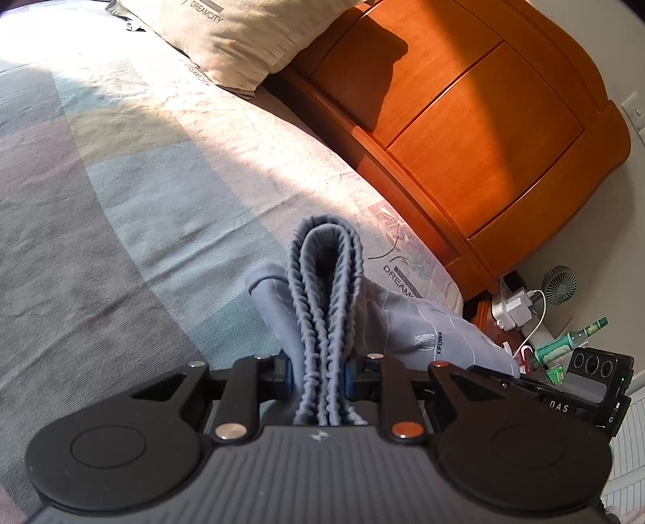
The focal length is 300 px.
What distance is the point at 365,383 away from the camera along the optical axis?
0.314 ft

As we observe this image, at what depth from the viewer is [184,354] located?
242 mm

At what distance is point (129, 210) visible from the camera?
279 millimetres

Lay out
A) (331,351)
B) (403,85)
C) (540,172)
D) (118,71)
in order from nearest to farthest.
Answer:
(331,351) < (118,71) < (540,172) < (403,85)

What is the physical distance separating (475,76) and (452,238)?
35.0cm

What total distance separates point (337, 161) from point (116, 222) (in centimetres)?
45.9

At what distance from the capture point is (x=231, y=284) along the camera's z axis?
12.25 inches

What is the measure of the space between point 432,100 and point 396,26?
19.5 cm

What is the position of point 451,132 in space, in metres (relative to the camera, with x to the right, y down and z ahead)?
(0.265, -0.279, 0.514)

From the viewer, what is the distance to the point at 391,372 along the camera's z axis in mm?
90

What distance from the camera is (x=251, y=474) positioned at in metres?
0.047

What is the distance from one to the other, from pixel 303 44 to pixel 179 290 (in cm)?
55.8

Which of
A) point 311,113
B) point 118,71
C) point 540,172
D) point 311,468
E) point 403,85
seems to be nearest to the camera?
point 311,468

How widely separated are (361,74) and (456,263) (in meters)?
0.463

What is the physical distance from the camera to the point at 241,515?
0.037m

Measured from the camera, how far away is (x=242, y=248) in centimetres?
34.5

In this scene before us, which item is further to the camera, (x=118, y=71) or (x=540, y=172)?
(x=540, y=172)

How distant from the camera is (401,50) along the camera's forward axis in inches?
19.32

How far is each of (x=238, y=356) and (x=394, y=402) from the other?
229 mm

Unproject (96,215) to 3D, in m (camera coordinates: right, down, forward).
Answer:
(-0.236, -0.060, 0.250)

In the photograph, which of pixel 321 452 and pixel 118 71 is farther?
pixel 118 71

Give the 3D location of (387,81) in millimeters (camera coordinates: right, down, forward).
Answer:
(143, -400, 530)

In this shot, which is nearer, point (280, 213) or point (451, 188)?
point (280, 213)
